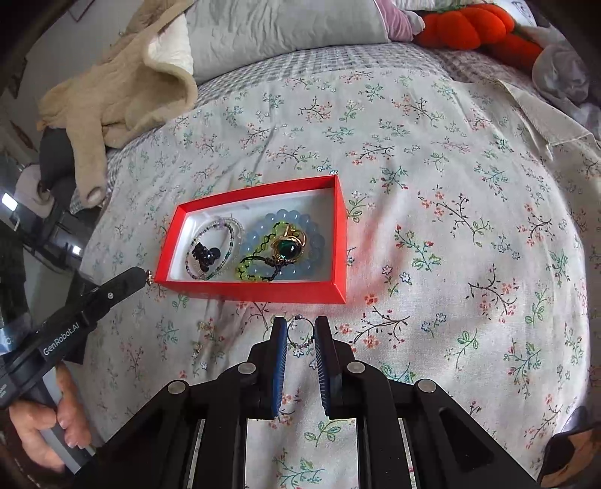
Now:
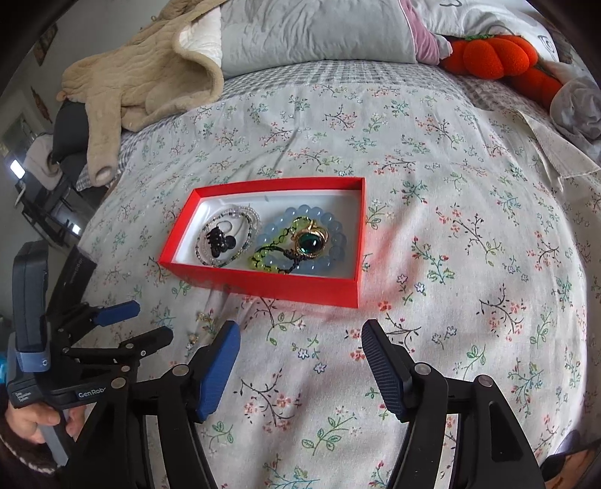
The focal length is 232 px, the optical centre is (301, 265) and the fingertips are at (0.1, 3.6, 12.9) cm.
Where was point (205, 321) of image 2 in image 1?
[206, 330]
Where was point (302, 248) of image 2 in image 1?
[281, 255]
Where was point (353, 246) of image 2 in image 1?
[330, 246]
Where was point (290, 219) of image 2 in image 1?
[270, 226]
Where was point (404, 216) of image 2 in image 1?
[385, 205]
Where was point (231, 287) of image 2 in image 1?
[225, 295]
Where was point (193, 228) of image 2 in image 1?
[182, 244]
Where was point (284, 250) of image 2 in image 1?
[265, 258]
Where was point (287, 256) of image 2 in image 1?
[268, 264]
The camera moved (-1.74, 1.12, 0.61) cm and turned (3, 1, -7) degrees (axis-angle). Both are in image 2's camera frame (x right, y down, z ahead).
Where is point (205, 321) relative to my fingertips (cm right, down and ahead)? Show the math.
Match in image 1: (206, 330)
Lens distortion: too large to triangulate
Depth ≈ 21.6 cm
Right of the camera ≈ -9.7 cm
Down from the camera ≈ 5.7 cm
Offset = (right, down, depth) - fingertips = (-9.7, 5.7, 21.6) - (0.1, 3.6, 12.9) = (-9.8, 2.1, 8.7) cm
Between the fingers? no
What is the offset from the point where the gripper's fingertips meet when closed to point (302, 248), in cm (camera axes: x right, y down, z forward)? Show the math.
Match in image 1: (281, 255)
Lens distortion: small
With the camera's turn undone = (281, 255) rotated by (-3, -1, 7) degrees = (278, 265)
Shift in x = 278 - 302 = -24 px
Pixels from centre = 278 - 301 = -23 px
Depth = (focal length · move right - pixels from centre · move ahead) / shift = (232 · (-1.74) - (-23) · 0.61) / (-24) = (-403.68 - (-14.03)) / (-24) = -389.65 / (-24) = 16.2 cm
Right of the camera = (x - centre x) · depth / focal length = (302 - 301) · 16.2 / 232 = 0.1 cm
Down from the camera = (y - centre y) · depth / focal length = (248 - 265) · 16.2 / 232 = -1.2 cm
Offset = (right, down, depth) - fingertips = (0.1, -1.2, 16.2) - (0.1, 3.6, 12.9) = (0.0, -4.8, 3.3) cm
Between the fingers? no
